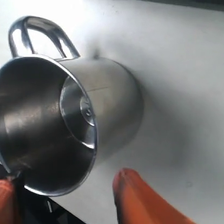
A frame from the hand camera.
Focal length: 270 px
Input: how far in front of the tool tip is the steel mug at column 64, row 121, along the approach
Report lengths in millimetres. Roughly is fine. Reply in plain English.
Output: About 127 millimeters along the axis.
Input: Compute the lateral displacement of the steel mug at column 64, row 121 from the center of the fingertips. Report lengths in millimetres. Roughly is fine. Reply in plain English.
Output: About 6 millimeters to the left.
